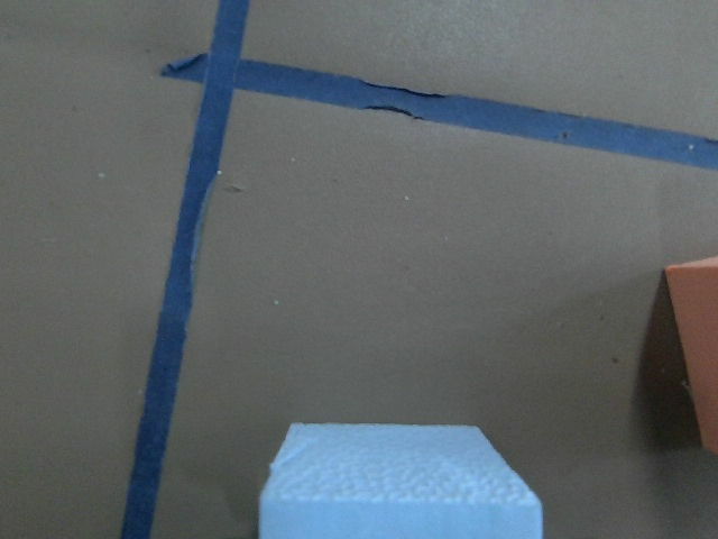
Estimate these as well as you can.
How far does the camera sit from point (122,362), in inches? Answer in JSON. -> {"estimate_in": 6.5}
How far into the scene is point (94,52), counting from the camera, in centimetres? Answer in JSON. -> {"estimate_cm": 16.7}
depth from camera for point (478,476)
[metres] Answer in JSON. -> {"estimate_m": 0.122}
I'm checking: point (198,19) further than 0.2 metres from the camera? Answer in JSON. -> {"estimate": false}
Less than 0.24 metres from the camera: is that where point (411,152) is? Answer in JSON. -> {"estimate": true}
